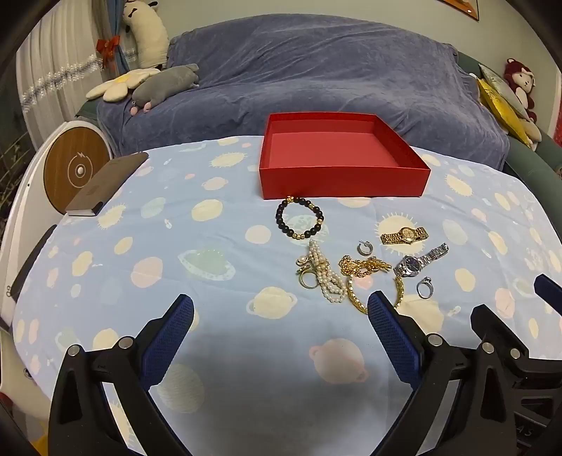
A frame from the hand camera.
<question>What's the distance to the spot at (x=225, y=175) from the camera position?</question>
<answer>Approximately 34.0 centimeters</answer>
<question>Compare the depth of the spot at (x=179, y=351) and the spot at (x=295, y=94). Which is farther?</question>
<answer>The spot at (x=295, y=94)</answer>
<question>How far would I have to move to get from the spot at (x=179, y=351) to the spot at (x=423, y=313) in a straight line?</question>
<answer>Approximately 23.1 centimeters</answer>
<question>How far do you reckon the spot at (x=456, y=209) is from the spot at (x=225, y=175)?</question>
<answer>Approximately 38.4 centimeters</answer>
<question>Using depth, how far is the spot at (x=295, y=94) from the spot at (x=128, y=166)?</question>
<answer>Approximately 66.8 centimeters</answer>
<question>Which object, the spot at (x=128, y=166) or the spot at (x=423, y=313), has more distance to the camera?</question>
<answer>The spot at (x=128, y=166)</answer>
